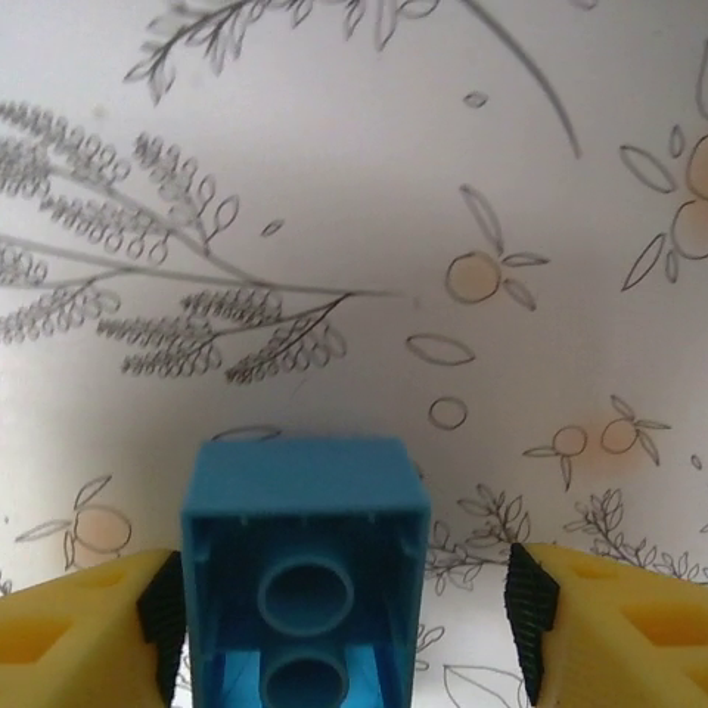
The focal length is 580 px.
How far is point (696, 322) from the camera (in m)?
0.10
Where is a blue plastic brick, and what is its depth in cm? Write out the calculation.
Position in the image: (304, 530)
Endpoints: (185, 573), (422, 573)
Size in the image = 422 − 185 = 237 px
True size ≈ 3.2 cm
Depth = focal length × true size / size in the image = 580 × 3.2 / 237 = 7.8 cm
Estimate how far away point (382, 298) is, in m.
0.09
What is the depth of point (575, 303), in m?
0.09
